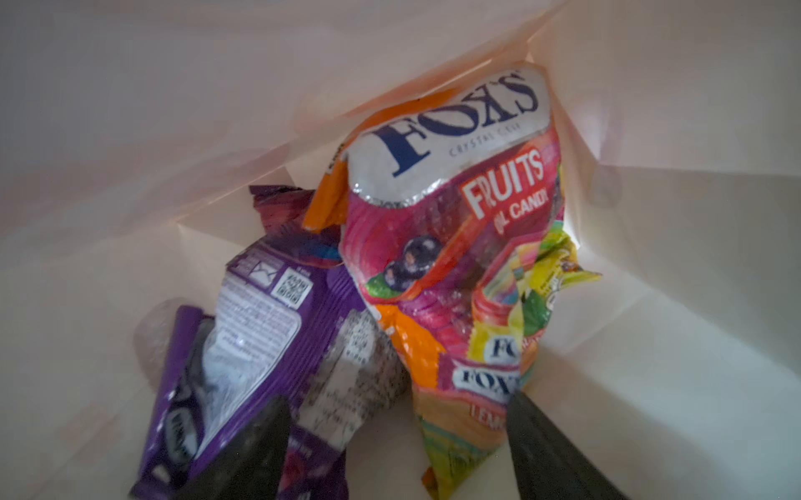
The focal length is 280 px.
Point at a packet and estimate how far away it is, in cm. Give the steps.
Location: (293, 339)
Opposite edges: (173, 332), (402, 391)
Apparent span = √((402 - 173)² + (391 - 332)²) = 236 px
True span ≈ 9.6 cm
Depth = focal length · true span / apparent span = 280 · 9.6 / 236 = 11.4 cm
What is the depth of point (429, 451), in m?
0.11
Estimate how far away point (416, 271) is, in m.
0.09
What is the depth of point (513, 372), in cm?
9.2
